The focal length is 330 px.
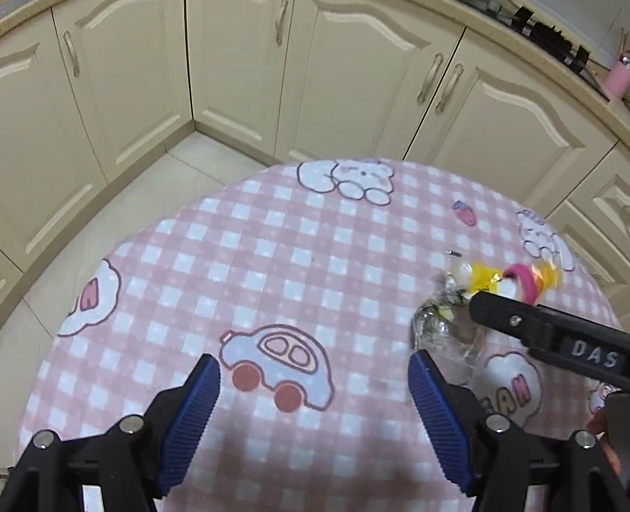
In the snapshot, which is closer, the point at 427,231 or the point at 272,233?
the point at 272,233

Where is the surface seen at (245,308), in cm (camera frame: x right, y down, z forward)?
(-4.1, 3.1, 18.9)

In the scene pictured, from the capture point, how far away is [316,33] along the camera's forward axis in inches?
26.71

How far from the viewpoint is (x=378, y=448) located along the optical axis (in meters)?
0.159

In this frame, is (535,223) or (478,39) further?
(478,39)

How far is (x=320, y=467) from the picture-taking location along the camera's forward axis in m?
0.149

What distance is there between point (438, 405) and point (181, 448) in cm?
7.6

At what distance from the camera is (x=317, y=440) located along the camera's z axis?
0.157 m

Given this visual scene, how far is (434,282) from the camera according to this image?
0.219 m

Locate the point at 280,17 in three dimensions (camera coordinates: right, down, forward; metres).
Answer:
(-0.086, -0.616, 0.680)

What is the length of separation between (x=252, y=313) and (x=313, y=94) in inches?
31.75

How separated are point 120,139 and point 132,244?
954 mm

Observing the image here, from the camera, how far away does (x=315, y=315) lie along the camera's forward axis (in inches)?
7.61

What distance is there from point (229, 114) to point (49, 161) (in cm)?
63.2

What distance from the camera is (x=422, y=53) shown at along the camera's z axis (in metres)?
0.594

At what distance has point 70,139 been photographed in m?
0.707

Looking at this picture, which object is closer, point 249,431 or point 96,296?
point 249,431
